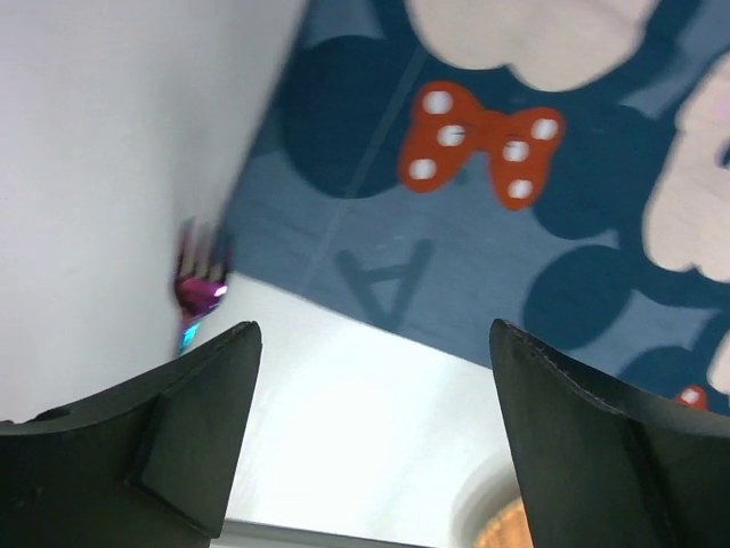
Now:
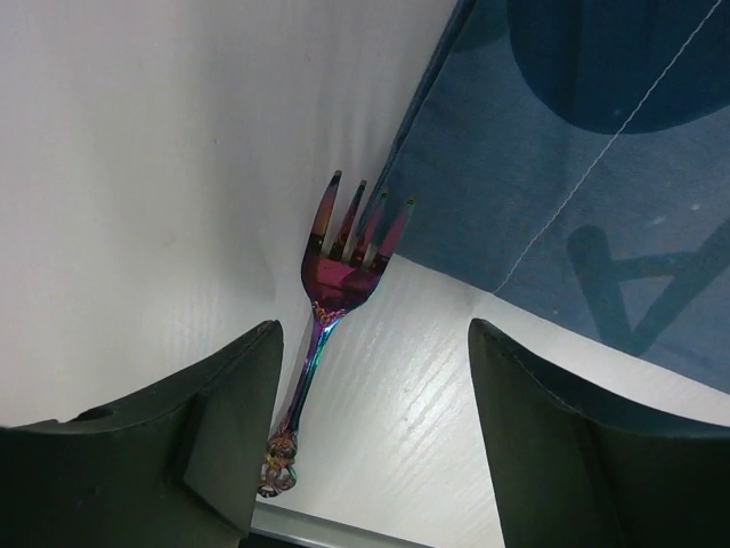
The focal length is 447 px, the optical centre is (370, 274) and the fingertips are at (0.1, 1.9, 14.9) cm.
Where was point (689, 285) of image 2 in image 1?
[409, 284]
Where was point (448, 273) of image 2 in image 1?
[269, 281]
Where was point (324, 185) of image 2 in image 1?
[184, 227]
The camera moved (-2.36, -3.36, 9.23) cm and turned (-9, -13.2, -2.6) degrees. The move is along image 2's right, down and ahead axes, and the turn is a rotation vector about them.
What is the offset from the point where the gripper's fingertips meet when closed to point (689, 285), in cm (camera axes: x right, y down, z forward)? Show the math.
Same point in image 1: (409, 284)
Lens distortion: small
Corrected for the turn = (409, 284) rotated by (9, 13.2, 2.6) degrees = (519, 216)
Shift in x = 519 − 689 = -170 px
Pixels from centre = 519 − 370 = 149 px
Depth = (focal length × move right − pixels from centre × move ahead) ÷ shift = (447 × (-2.36) − 149 × 9.23) ÷ (-170) = (-1054.92 − 1375.27) ÷ (-170) = -2430.19 ÷ (-170) = 14.3 cm
Right of the camera = (x − centre x) × depth ÷ focal length = (689 − 370) × 14.3 ÷ 447 = 10.2 cm
Down from the camera = (y − centre y) × depth ÷ focal length = (285 − 274) × 14.3 ÷ 447 = 0.4 cm
From the fingertips = (right, down, depth) − fingertips = (10.2, 0.4, 14.3) − (0.1, 1.9, 14.9) = (10.1, -1.5, -0.6) cm
Between the fingers? no
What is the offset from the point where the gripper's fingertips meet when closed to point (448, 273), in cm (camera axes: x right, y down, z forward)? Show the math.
Same point in image 1: (269, 281)
Lens distortion: small
Corrected for the turn = (269, 281) rotated by (9, 13.2, 2.6) degrees = (375, 209)
Shift in x = 375 − 448 = -73 px
Pixels from centre = 375 − 370 = 5 px
Depth = (focal length × move right − pixels from centre × move ahead) ÷ shift = (447 × (-2.36) − 5 × 9.23) ÷ (-73) = (-1054.92 − 46.15) ÷ (-73) = -1101.07 ÷ (-73) = 15.1 cm
Right of the camera = (x − centre x) × depth ÷ focal length = (448 − 370) × 15.1 ÷ 447 = 2.6 cm
Down from the camera = (y − centre y) × depth ÷ focal length = (273 − 274) × 15.1 ÷ 447 = 0.0 cm
From the fingertips = (right, down, depth) − fingertips = (2.6, 0.0, 15.1) − (0.1, 1.9, 14.9) = (2.5, -1.9, 0.2) cm
Between the fingers? no
